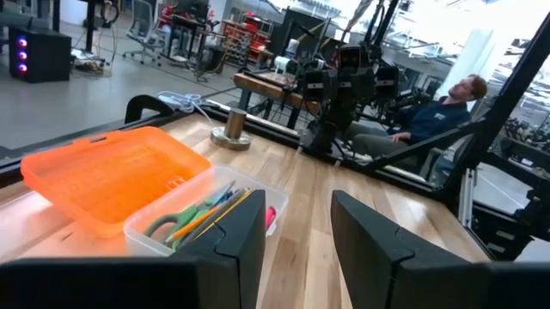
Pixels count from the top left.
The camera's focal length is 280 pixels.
Input: Along the gripper's pointing direction, how far is the fingertip plane from the green-handled scissors? [inches] Return JSON.
Output: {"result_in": 7.6}
Input: Move the end effector until it points at the green-handled scissors — how far in each direction, sideways and vertical? [inches] Return JSON. Count right and up as positive.
Output: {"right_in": -5.0, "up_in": -5.1}
